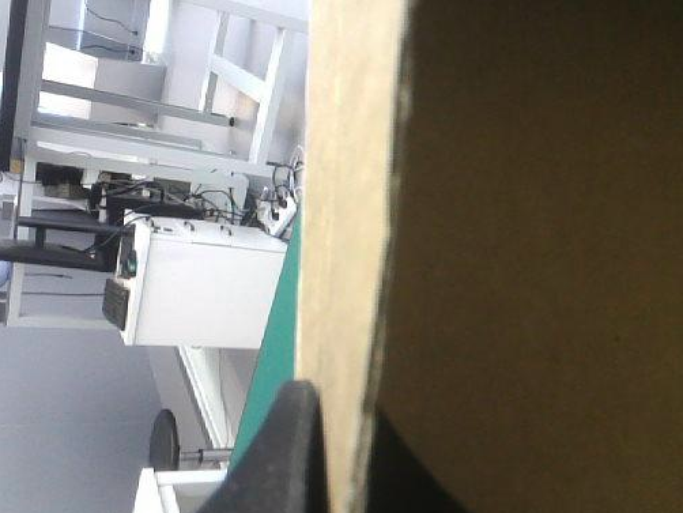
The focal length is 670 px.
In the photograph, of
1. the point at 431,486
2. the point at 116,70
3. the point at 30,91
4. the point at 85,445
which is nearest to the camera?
the point at 431,486

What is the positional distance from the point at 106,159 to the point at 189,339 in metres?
0.836

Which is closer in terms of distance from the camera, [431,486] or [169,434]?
[431,486]

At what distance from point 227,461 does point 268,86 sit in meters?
1.412

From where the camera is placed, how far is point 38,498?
255.9cm

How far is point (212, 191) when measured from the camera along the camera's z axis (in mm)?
2980

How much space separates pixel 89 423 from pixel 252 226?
3.801 ft

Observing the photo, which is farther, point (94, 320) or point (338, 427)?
point (94, 320)

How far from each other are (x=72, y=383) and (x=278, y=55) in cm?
182.5

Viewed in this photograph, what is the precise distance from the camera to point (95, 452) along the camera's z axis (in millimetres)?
2860

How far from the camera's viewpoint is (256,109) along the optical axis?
2940 millimetres

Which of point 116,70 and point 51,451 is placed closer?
point 51,451

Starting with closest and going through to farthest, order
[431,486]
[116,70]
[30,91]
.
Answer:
1. [431,486]
2. [30,91]
3. [116,70]

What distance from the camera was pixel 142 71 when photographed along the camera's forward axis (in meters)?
3.882

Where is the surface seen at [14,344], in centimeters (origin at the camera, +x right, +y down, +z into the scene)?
(-160.2, 43.3, 327.1)

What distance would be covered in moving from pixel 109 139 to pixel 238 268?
78.2 centimetres

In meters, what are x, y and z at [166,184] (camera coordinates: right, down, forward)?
(-0.795, -0.329, 3.032)

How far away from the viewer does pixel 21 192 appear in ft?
8.061

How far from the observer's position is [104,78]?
3783 millimetres

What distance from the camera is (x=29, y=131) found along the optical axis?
2331mm

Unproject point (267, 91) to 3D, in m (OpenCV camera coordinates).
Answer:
(-0.290, -0.645, 2.617)

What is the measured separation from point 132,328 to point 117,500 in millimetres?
863

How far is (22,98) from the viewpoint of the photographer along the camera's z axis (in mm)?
2152
